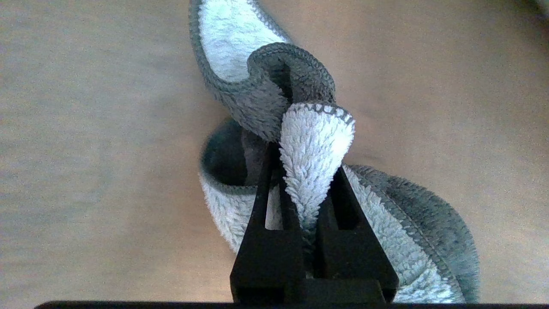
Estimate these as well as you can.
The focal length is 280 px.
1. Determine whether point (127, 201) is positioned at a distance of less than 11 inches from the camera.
yes
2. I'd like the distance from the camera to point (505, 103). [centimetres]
around 21.1 centimetres
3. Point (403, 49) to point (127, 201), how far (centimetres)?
around 19.9 centimetres
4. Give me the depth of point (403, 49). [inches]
around 7.4 inches
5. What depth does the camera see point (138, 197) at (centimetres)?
around 15.6 centimetres
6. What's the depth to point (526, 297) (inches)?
around 9.4 inches
